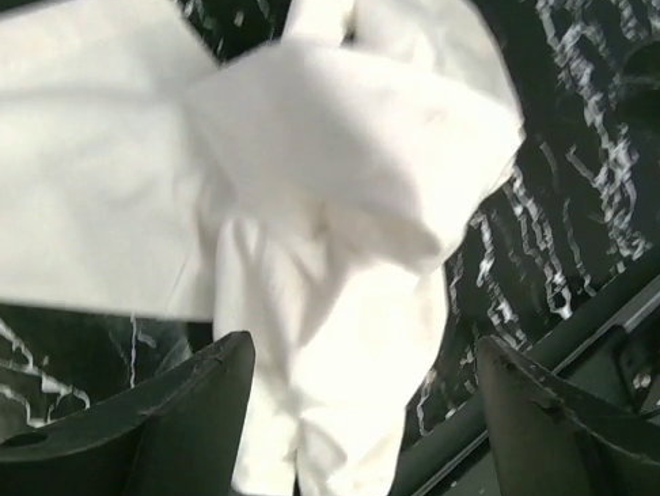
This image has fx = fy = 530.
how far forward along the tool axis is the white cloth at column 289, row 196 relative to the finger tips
11.3 centimetres.

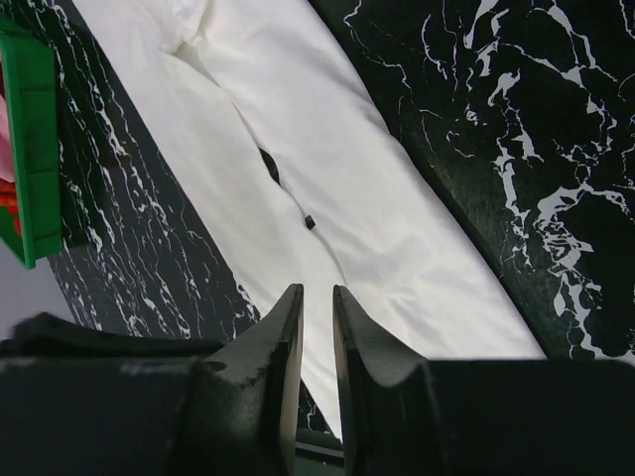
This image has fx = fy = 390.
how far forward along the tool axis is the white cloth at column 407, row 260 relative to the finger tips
10.2 centimetres.

